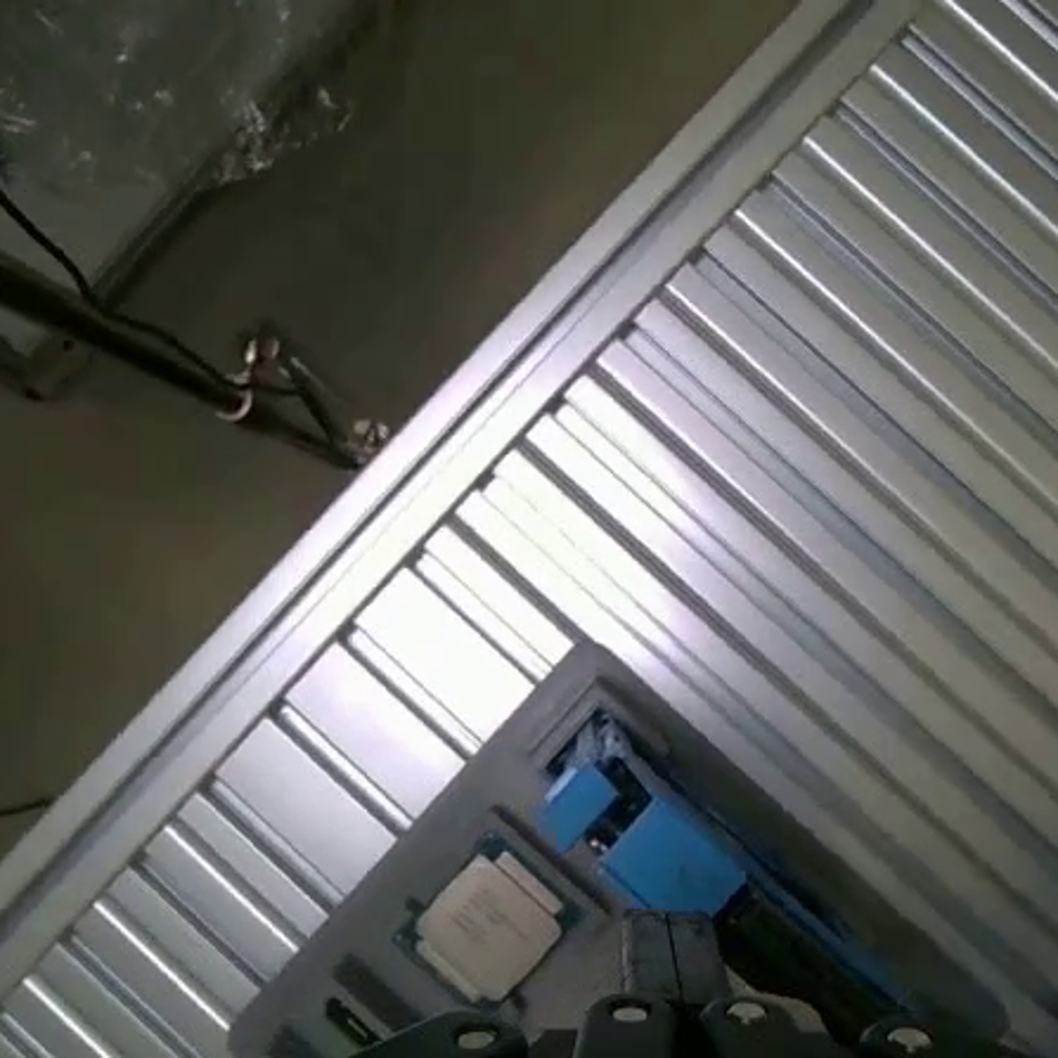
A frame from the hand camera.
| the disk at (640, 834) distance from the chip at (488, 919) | 0.158 m. |
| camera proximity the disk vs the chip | The disk. |
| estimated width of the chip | 0.050 m. |
